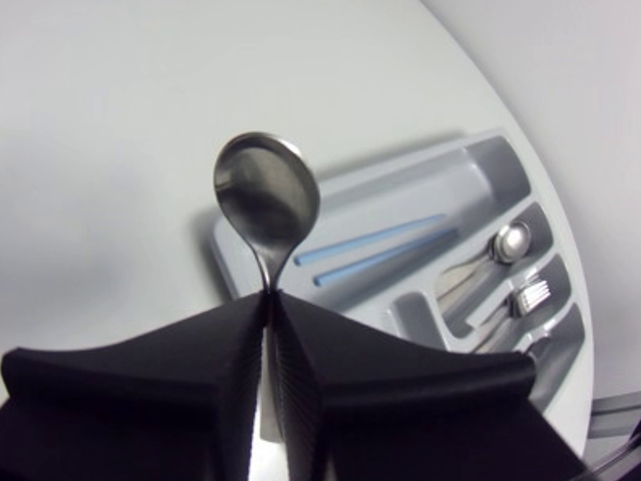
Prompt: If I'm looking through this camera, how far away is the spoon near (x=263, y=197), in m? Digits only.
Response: 0.098

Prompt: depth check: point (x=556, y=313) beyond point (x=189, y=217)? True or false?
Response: true

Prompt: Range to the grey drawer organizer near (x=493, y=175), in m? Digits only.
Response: 0.406

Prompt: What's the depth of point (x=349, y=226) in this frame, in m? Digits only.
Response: 0.294

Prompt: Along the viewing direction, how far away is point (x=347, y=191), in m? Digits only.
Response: 0.258

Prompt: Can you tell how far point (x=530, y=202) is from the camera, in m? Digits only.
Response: 0.358

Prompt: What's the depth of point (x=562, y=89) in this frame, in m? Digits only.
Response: 0.480

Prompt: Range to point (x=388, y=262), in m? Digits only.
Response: 0.300

